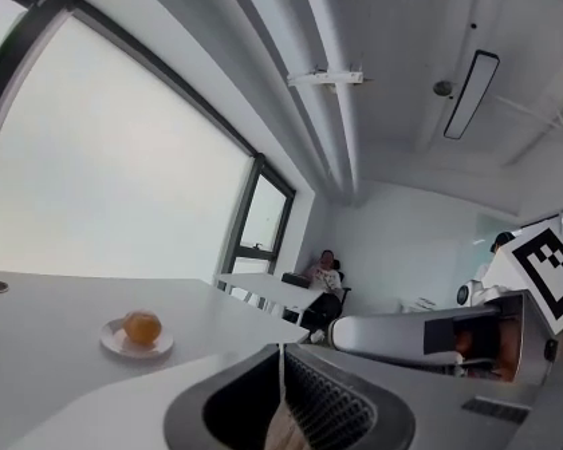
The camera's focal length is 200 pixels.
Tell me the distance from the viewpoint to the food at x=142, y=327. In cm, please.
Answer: It's about 29.8 cm away.
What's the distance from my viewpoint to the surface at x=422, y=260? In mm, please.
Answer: Around 2448 mm.
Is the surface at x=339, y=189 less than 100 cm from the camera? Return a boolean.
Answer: False
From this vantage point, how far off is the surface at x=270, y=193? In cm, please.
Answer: Approximately 202.2 cm.
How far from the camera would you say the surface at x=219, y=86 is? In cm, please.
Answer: The camera is 93.7 cm from the surface at x=219, y=86.
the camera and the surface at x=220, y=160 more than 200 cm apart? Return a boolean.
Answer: False
